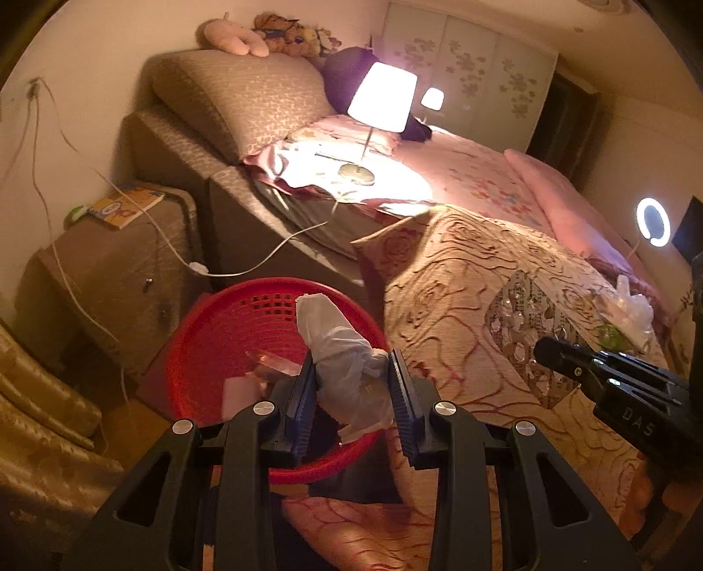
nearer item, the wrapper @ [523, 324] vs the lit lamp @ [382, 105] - The wrapper.
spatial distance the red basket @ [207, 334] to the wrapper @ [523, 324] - 0.321 metres.
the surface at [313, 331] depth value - 0.111 metres.
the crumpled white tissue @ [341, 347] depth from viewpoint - 0.107 metres.
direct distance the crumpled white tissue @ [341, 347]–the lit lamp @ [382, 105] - 0.703 metres.
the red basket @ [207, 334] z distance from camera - 0.254 metres.
